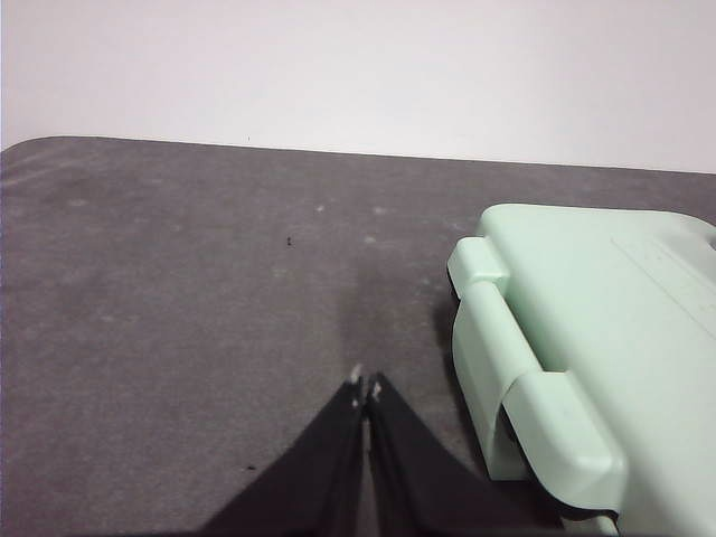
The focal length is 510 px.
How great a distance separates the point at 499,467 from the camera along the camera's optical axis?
25.1cm

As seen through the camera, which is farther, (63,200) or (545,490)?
(63,200)

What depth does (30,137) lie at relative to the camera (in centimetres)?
65.5

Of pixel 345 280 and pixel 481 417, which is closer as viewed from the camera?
pixel 481 417

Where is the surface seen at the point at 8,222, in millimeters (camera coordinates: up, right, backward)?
(42, -315, -449)

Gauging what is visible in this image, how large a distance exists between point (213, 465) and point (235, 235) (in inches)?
9.83

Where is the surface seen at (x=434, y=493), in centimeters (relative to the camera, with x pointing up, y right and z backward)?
(-3.2, 1.0, -7.3)

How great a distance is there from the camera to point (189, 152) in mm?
650

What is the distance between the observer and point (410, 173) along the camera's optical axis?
652 millimetres

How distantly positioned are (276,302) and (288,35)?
1.304ft

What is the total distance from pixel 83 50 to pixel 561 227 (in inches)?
23.34

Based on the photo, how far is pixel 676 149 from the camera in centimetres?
74.9

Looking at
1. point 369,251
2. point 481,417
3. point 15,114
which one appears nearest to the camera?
point 481,417

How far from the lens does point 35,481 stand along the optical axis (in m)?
0.236

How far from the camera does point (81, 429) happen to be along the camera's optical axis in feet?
0.867

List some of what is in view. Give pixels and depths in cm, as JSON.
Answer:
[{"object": "wide flat griddle cover", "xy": [604, 326], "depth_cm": 23.1}]

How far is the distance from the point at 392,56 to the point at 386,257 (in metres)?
0.325

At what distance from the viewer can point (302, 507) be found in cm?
7.1
